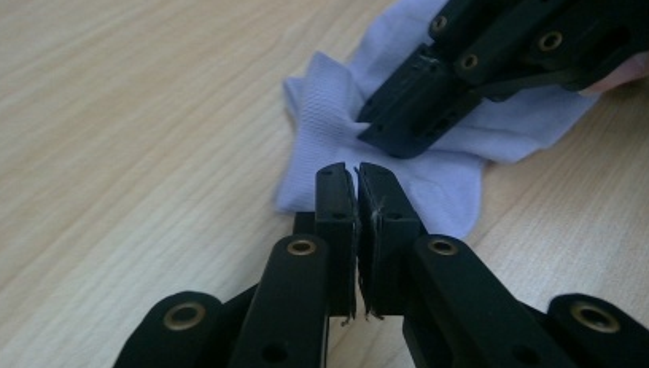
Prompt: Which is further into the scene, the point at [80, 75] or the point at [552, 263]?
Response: The point at [80, 75].

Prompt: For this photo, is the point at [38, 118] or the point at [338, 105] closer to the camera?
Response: The point at [338, 105].

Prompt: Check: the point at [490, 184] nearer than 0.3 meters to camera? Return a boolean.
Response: True

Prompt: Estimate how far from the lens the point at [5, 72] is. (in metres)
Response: 0.174 meters.

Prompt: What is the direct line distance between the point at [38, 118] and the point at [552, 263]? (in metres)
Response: 0.234 meters.

